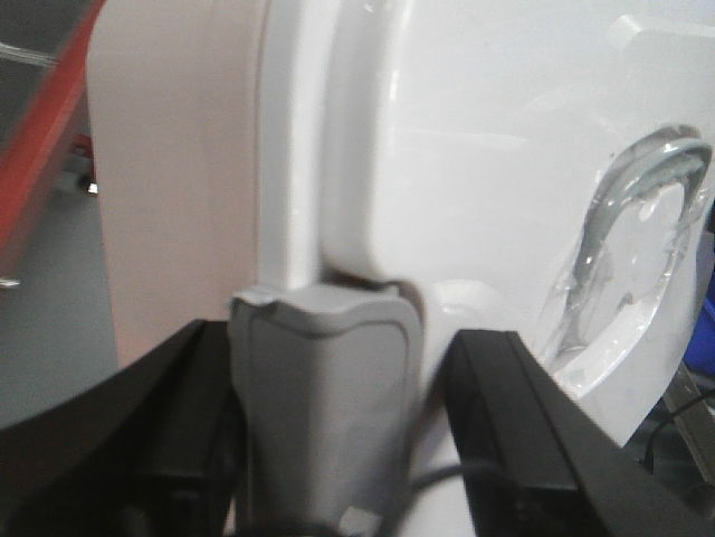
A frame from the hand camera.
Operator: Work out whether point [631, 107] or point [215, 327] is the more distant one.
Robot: point [631, 107]
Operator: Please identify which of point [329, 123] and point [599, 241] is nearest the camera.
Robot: point [329, 123]
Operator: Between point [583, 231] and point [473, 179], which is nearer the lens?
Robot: point [473, 179]
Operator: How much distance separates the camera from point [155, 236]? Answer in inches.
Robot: around 4.5 in
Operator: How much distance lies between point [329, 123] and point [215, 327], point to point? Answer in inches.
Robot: around 1.8 in
